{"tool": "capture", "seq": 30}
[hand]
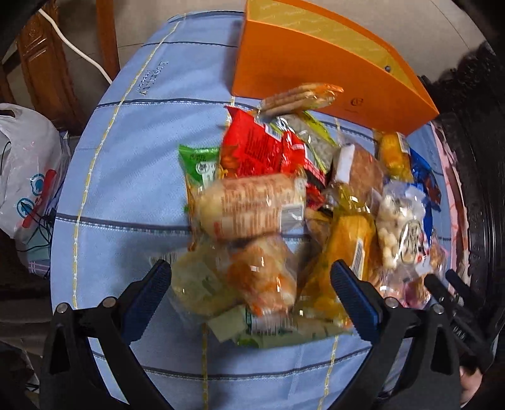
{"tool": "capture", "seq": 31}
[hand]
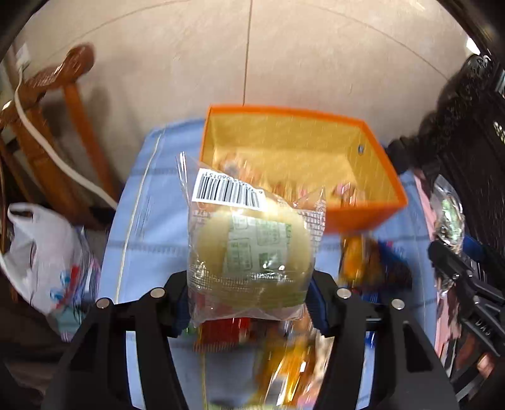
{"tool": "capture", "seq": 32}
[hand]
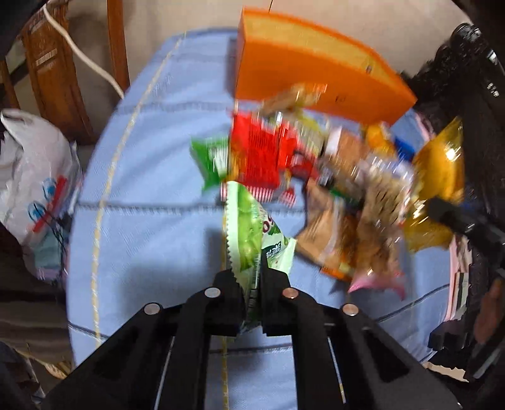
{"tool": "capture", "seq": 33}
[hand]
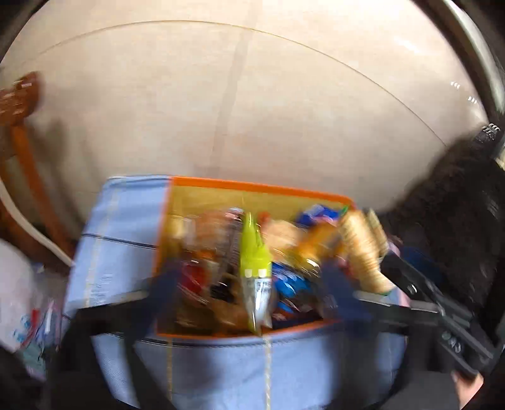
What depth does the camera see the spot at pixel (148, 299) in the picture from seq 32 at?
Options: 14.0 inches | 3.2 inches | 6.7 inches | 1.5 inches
6.7 inches
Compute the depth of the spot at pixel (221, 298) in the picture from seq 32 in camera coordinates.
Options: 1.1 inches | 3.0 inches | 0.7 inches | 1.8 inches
3.0 inches
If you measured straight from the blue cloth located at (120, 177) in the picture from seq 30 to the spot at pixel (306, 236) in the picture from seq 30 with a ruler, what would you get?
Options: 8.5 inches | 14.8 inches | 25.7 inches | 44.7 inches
8.5 inches
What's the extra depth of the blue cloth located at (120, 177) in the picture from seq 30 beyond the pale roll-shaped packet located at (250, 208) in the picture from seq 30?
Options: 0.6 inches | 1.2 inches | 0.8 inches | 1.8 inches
1.8 inches
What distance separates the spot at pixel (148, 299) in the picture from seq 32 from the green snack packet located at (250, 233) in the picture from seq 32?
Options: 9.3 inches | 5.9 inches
5.9 inches
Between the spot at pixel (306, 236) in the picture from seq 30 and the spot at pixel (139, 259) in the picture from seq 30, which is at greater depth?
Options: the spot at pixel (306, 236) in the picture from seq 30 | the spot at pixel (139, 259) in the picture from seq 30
the spot at pixel (306, 236) in the picture from seq 30
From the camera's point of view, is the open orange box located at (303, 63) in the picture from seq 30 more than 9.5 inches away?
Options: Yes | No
No
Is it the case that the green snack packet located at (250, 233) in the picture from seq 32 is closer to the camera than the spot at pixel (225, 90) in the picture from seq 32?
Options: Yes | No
Yes
